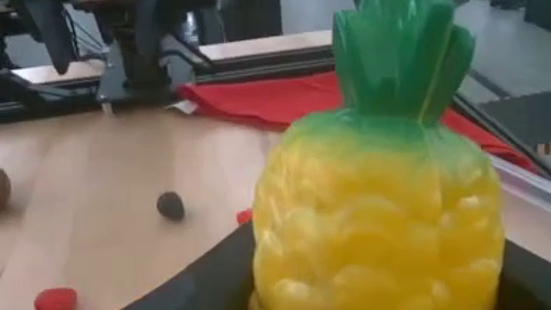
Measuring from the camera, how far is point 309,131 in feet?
0.260

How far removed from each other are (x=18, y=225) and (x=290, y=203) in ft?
1.445

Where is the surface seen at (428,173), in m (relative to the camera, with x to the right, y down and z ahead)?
(0.024, 0.003, 0.068)

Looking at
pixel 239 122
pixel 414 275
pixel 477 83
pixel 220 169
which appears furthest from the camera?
pixel 477 83

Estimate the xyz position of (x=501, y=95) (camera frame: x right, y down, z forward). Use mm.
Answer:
(1165, -307, 2256)

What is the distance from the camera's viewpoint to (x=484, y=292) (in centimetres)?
6.9

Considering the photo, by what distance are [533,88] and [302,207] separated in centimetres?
263.7

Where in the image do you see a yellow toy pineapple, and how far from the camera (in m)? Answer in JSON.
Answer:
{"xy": [376, 268], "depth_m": 0.066}

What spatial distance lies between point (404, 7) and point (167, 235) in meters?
0.363

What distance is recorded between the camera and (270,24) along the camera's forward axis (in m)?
2.447

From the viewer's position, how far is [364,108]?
8.1cm

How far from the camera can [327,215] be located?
6.9 cm

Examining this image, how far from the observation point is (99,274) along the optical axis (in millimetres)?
378

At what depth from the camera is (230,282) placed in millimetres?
71

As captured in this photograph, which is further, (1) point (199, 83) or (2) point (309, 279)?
(1) point (199, 83)

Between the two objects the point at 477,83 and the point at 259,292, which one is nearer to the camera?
the point at 259,292

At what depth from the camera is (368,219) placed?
67 millimetres

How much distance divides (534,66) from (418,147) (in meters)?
2.915
